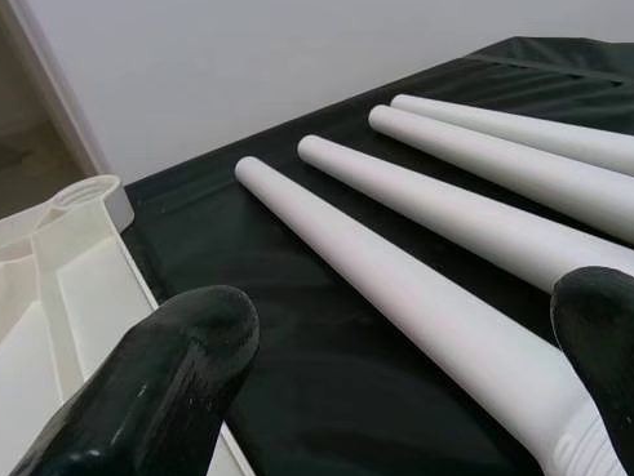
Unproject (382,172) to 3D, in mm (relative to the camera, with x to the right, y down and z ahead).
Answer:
(47, -46, 366)

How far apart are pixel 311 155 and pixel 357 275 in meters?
0.205

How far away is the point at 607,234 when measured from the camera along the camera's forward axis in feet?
0.932

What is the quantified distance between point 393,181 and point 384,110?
181 mm

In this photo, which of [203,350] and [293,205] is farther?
[293,205]

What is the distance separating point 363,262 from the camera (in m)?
0.288

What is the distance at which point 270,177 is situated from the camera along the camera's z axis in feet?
1.383

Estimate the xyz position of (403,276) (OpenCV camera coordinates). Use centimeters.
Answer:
(4.4, 2.0, 26.6)

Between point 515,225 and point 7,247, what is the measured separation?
33.1 centimetres

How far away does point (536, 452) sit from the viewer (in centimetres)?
17.8

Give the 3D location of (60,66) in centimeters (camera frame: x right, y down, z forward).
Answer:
(-28.0, -18.8, 59.6)

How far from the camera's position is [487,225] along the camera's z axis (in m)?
0.283

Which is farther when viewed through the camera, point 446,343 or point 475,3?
point 475,3

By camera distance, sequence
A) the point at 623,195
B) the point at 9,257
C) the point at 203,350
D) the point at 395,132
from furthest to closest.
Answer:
1. the point at 395,132
2. the point at 9,257
3. the point at 623,195
4. the point at 203,350

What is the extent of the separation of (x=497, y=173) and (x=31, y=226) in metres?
0.333

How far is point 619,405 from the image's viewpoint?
0.254ft

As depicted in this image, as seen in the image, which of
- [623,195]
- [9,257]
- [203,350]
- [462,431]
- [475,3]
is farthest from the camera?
[475,3]

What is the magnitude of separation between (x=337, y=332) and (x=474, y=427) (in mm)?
91

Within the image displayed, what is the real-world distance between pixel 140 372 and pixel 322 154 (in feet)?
1.296

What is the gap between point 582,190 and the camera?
0.963 feet

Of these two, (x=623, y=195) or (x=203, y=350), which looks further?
(x=623, y=195)

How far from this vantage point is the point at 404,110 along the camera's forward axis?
1.661 feet

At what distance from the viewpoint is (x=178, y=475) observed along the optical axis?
68 mm
